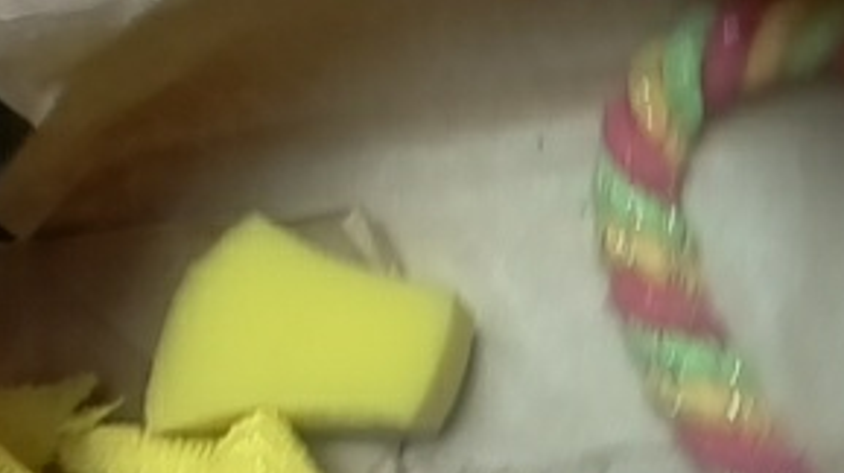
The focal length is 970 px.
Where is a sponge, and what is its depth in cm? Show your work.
Pixel: (331, 345)
Edges: (308, 426), (311, 245)
Apparent size = sqrt((311 - 308)^2 + (426 - 245)^2) = 181 px
Real size ≈ 3.4 cm
Depth = focal length * real size / apparent size = 970 * 3.4 / 181 = 18.2 cm
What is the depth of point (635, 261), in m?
0.19
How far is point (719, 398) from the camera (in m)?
0.18
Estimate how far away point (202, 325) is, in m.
0.18
